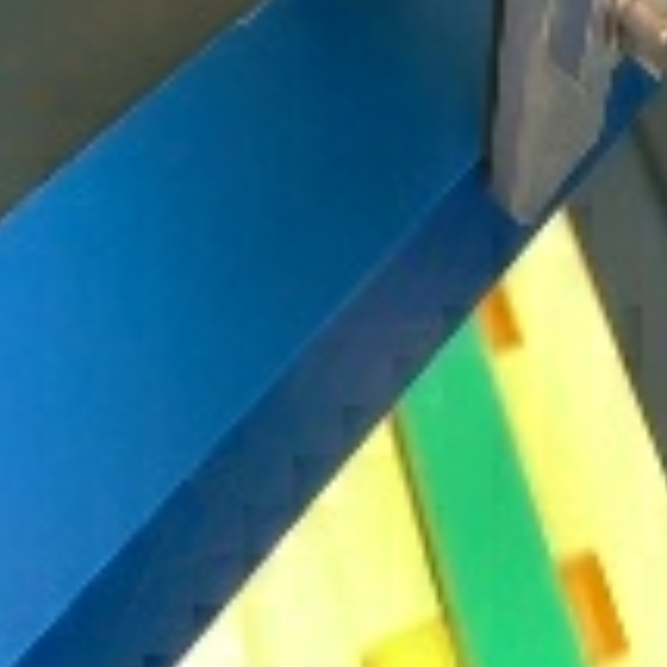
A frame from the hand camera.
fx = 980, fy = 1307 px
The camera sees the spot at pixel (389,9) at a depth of 0.154 metres.
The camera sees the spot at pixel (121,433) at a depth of 0.121 metres.
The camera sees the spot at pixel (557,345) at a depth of 0.405 metres.
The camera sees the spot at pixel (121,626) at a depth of 0.123 metres.
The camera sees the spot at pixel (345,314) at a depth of 0.131 metres.
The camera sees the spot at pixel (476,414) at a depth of 0.366 metres.
